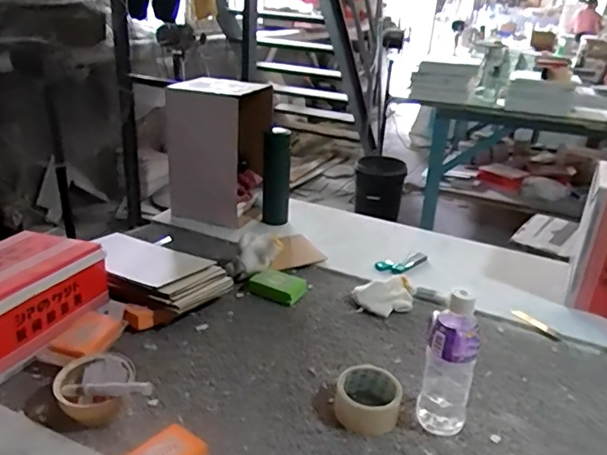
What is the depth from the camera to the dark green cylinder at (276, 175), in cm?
124.5
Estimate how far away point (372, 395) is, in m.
0.709
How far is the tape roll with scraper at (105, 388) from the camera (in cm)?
68.7
